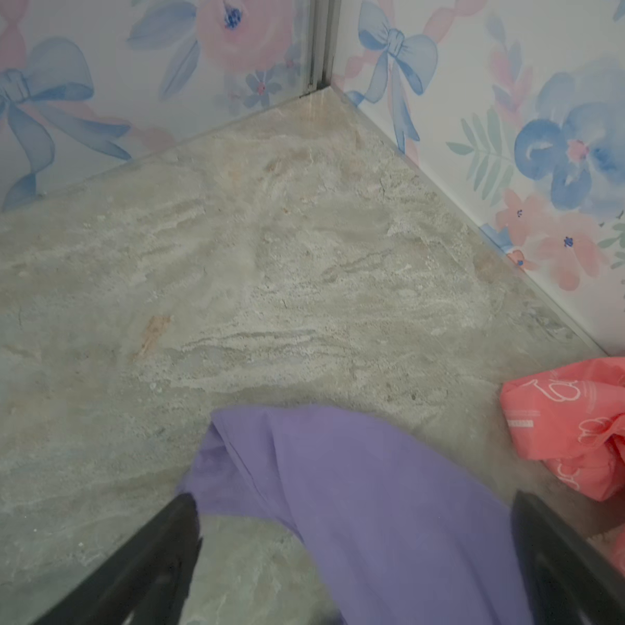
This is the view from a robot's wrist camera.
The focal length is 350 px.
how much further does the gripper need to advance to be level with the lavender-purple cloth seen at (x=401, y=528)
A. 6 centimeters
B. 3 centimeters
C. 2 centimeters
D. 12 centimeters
D

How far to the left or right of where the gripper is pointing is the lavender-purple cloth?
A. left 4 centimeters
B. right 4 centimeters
B

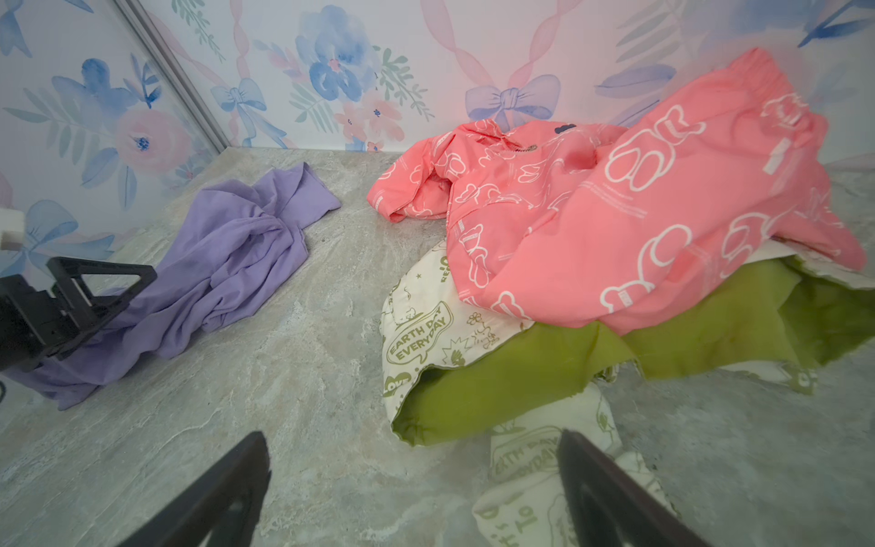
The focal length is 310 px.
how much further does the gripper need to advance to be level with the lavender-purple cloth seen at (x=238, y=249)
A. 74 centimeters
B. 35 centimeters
B

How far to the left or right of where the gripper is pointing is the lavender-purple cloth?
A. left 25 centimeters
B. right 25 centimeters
A

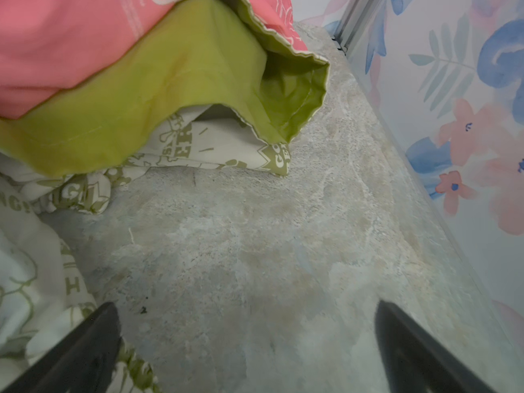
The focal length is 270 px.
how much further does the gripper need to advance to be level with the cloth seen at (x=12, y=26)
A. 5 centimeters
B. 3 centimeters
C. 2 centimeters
B

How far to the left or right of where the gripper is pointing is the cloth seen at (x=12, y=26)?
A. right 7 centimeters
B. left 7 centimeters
B

